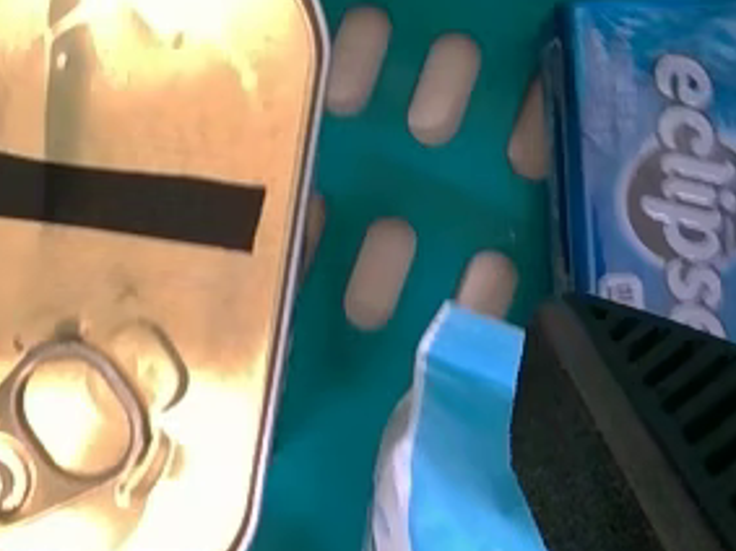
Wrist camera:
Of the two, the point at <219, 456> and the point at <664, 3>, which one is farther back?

the point at <664, 3>

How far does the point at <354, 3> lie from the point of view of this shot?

19.6 cm

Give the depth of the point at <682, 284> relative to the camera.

17.7 cm

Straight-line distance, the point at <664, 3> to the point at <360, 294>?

7.4 cm

